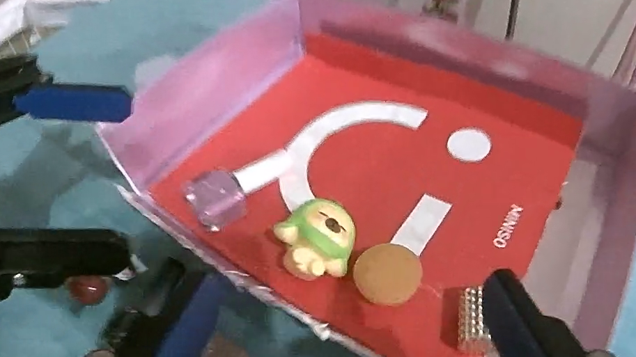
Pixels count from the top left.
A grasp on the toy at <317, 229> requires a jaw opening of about 4.3 centimetres.
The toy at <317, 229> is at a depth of 23.0 centimetres.
